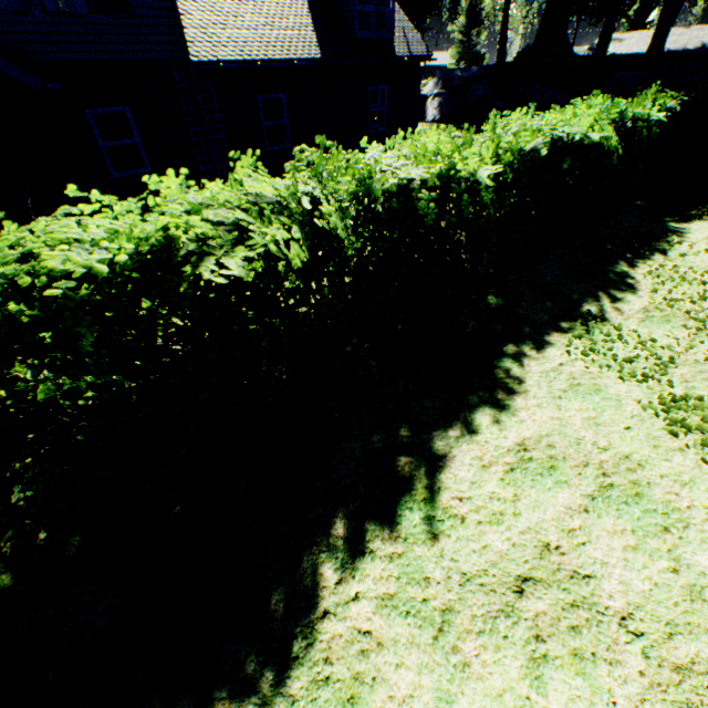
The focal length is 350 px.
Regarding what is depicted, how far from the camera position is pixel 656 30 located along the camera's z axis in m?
38.5

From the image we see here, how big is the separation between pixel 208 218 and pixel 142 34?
9.93 m

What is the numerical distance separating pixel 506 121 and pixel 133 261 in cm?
636

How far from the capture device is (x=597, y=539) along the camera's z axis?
3.03 metres

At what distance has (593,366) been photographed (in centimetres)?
469

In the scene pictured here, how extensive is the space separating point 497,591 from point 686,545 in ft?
5.31

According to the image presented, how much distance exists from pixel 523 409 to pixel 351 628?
9.27 ft

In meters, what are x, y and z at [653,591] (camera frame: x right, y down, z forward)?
(2.31, 1.83, 2.73)

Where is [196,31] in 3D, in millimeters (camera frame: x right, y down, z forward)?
(-4575, -9358, 10273)

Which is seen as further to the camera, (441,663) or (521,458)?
(521,458)

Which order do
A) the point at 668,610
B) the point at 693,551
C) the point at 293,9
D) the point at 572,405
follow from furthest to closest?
1. the point at 293,9
2. the point at 572,405
3. the point at 693,551
4. the point at 668,610

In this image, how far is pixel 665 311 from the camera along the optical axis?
575 centimetres

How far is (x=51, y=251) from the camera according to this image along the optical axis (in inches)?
94.7

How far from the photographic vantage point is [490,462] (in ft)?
11.7

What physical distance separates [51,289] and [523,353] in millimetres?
5055

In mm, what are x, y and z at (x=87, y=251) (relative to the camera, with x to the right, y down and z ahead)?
(-1717, -661, 2285)

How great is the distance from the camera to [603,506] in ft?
10.6

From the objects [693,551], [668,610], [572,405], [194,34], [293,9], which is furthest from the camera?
[293,9]

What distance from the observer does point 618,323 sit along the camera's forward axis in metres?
5.39

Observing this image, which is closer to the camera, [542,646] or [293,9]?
[542,646]

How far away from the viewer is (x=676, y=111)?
9281 mm

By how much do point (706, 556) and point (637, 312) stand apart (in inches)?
160

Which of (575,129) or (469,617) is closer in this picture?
(469,617)
